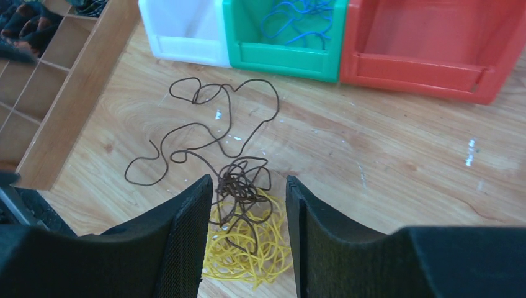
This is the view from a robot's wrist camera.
[request] How far to the side of the end effector does the wooden divider tray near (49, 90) lie?
1: left by 33 cm 2: right by 33 cm
[reply] 1: left by 33 cm
[request] Please report the distance between the fingertips and the red bin near (435, 48).
1: 13 cm 2: 24 cm
[reply] 2: 24 cm
[request] How far forward along the gripper's pointing direction does the white bin near (183, 22) sit relative to the gripper's fingertips?
1: 212 cm 2: 29 cm 3: 56 cm 4: 109 cm
[reply] 2: 29 cm
[request] The wooden divider tray: still ahead of the fingertips after they advance 70 cm in the direction they face?
1: No 2: Yes
[reply] 1: No
